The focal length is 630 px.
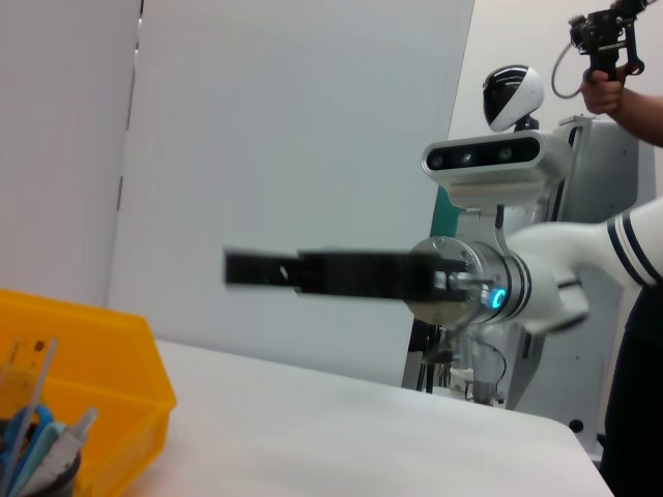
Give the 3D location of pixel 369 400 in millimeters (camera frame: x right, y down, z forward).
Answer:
(52, 171, 724)

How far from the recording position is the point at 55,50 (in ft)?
2.032

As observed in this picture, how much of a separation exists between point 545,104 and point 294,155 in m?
1.870

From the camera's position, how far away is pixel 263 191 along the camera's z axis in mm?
794

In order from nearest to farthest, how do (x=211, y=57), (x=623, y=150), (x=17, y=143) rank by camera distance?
1. (x=17, y=143)
2. (x=211, y=57)
3. (x=623, y=150)

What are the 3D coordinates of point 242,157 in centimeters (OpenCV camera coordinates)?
(-10.1, -11.7, 78.9)

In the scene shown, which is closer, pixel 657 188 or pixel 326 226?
pixel 326 226

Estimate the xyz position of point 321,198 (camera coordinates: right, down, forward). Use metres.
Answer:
(-0.003, -0.066, 0.787)

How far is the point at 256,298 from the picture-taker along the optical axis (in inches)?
32.30

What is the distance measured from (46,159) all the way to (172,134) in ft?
0.612

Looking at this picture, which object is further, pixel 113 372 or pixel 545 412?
pixel 545 412

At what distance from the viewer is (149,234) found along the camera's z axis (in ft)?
2.692

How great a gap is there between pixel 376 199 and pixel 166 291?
11.87 inches

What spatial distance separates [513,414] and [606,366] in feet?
4.521

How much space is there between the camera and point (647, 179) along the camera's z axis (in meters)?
1.945

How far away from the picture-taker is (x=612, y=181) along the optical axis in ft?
6.331

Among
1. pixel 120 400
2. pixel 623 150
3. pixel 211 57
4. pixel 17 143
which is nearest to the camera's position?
pixel 120 400

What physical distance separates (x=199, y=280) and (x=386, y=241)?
249 mm

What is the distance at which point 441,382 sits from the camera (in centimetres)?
226.3

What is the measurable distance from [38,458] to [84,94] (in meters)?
0.491

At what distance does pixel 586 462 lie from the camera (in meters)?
0.646

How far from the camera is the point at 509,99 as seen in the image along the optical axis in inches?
80.40

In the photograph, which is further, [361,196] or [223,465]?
[361,196]
